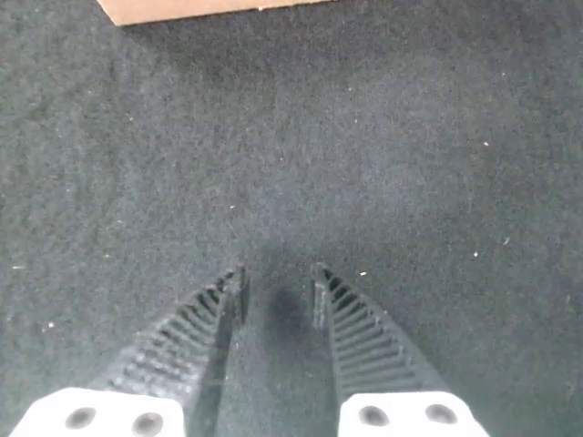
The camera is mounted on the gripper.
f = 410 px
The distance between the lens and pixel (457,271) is 14 cm.
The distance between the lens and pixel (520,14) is 15 cm.
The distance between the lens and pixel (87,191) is 14 cm.
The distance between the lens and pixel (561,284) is 14 cm.
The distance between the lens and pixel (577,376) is 14 cm.
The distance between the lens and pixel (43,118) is 14 cm.
